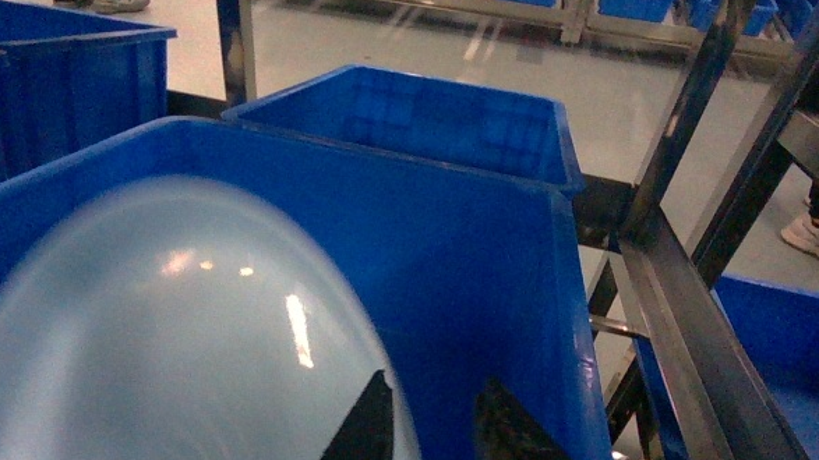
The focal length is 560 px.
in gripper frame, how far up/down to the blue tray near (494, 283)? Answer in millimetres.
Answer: 175 mm down
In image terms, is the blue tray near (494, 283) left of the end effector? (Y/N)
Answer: N
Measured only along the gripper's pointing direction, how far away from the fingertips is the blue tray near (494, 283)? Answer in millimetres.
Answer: 311 mm
